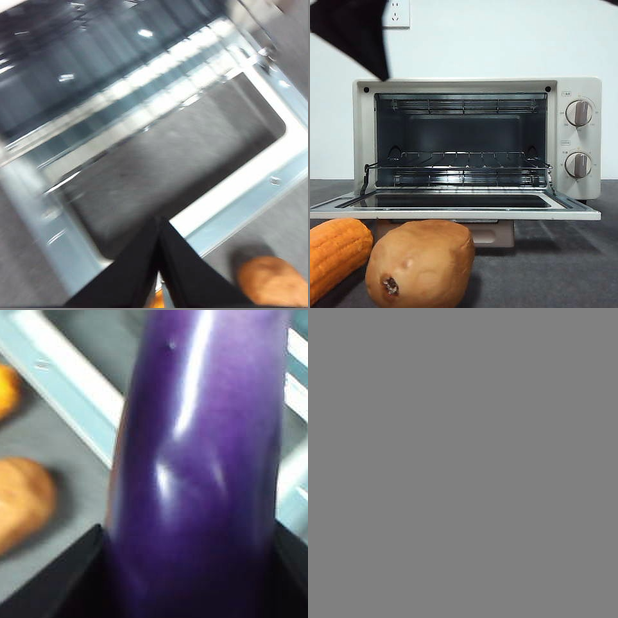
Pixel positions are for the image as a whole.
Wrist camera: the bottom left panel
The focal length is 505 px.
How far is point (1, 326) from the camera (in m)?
0.39
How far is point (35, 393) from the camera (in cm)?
40.9
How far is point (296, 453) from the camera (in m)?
0.40
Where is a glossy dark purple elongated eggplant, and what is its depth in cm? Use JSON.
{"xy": [202, 441], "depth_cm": 8.8}
